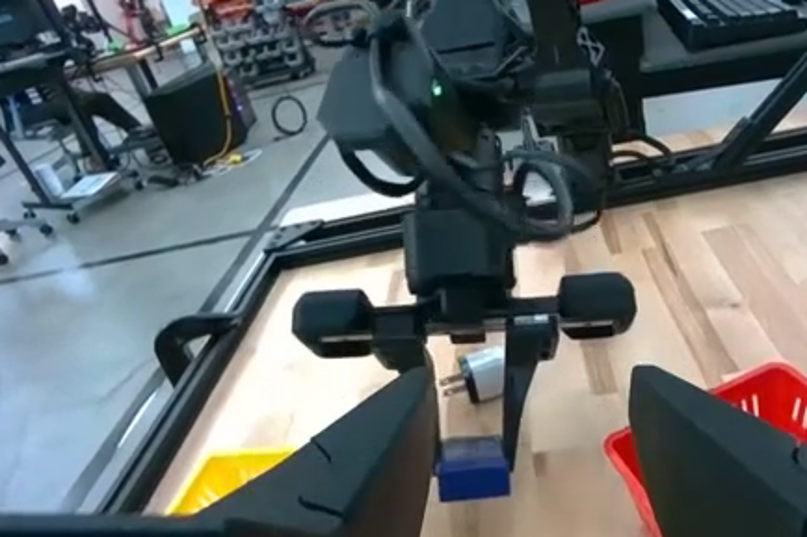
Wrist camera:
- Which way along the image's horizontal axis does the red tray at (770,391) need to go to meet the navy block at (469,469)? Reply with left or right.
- Left
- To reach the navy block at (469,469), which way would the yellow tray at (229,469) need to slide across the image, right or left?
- Right
